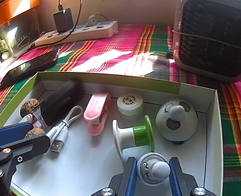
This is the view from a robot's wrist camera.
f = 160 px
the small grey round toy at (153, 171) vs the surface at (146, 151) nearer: the small grey round toy at (153, 171)
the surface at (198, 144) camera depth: 13 centimetres
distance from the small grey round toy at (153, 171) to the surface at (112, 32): 35 centimetres
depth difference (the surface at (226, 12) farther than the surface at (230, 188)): 4 centimetres
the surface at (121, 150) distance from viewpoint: 12 centimetres
